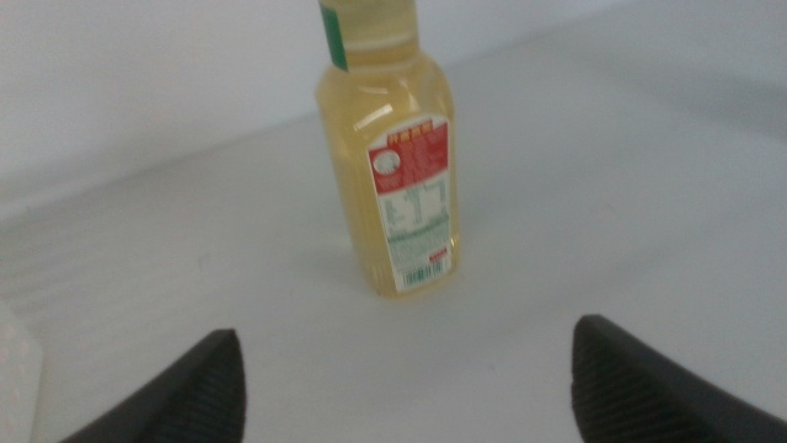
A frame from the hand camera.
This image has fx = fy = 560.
Follow the gripper's pointing line: does it get within 0.9 inches of the bottle located at 384,92? Yes or no?
Answer:
No
How far ahead of the fingertips is the bottle located at 384,92, measured along the gripper's pointing direction?
Answer:
Looks like 5.9 inches.
